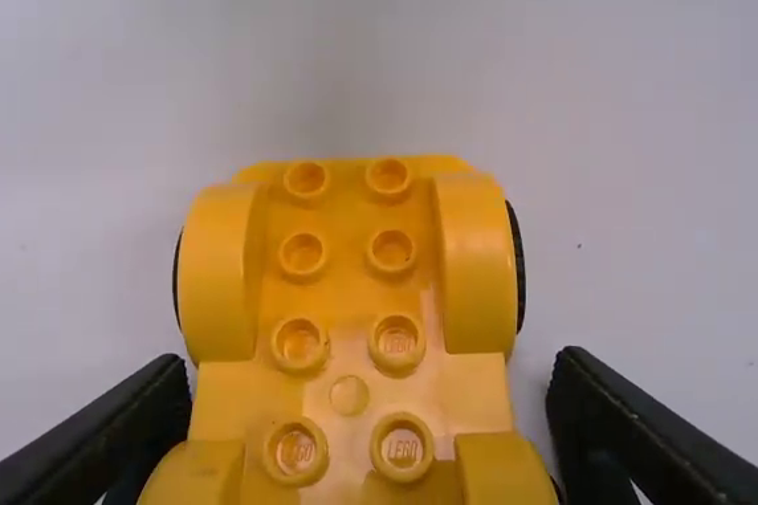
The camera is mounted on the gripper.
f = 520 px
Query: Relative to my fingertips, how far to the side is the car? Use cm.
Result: left by 0.4 cm
